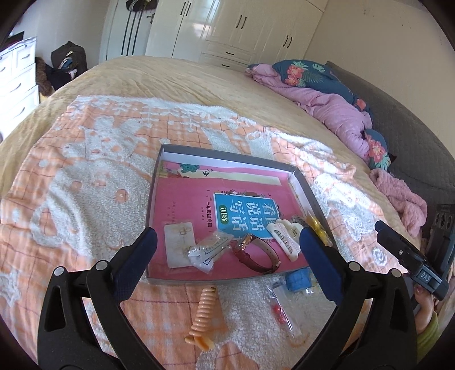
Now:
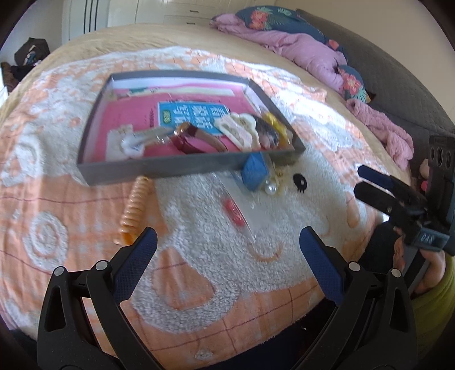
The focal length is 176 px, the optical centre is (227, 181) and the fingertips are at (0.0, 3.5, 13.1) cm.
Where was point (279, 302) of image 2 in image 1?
out of view
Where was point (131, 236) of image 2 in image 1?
[203, 339]
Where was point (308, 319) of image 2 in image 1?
out of view
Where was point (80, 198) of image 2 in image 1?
[142, 297]
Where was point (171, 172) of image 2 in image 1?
[233, 283]
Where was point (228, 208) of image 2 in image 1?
[276, 311]
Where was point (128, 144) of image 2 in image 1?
[196, 257]
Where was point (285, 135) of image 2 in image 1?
[326, 242]
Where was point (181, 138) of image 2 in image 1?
[245, 253]
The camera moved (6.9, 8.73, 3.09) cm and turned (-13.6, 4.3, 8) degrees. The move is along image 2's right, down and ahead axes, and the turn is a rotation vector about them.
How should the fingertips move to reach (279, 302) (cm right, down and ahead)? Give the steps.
Same point in image 1: out of view, so can't triangulate
Estimated depth ≈ 14.6 cm
Right of the camera ≈ 5.5 cm
Down from the camera ≈ 12.6 cm
From the fingertips = (right, down, depth) - fingertips = (5.5, 12.6, 14.6) - (0.0, 3.5, 13.1) = (5.5, 9.1, 1.5) cm
Between the fingers? no
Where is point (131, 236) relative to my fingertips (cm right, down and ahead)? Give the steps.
Same point in image 1: (203, 339)
Lens distortion: too large to triangulate
Estimated depth ≈ 13.3 cm
Right of the camera ≈ -8.4 cm
Down from the camera ≈ 4.9 cm
From the fingertips = (right, down, depth) - fingertips = (-8.4, 4.9, 13.3) - (0.0, 3.5, 13.1) = (-8.4, 1.4, 0.2) cm
Between the fingers? no
